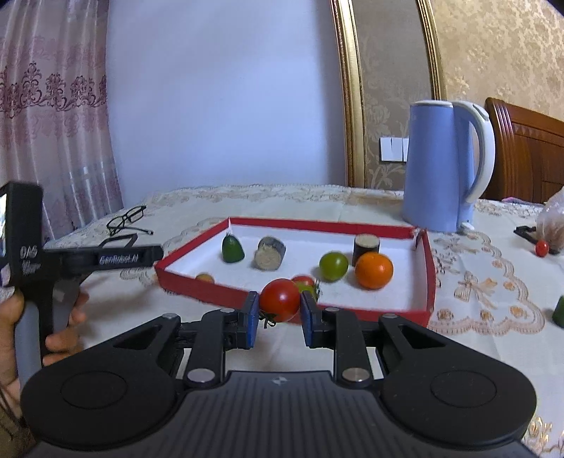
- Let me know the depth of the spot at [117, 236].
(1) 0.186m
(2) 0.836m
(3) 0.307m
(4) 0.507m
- (4)
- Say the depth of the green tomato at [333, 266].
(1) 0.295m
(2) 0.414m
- (1)
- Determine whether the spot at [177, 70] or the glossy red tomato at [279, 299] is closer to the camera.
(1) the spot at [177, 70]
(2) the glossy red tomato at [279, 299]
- (2)
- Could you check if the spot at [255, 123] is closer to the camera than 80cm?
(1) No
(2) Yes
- (1)
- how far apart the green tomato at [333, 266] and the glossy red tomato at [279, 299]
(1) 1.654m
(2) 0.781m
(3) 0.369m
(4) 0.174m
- (4)
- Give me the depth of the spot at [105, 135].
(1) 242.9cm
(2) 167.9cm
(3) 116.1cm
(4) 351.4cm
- (3)
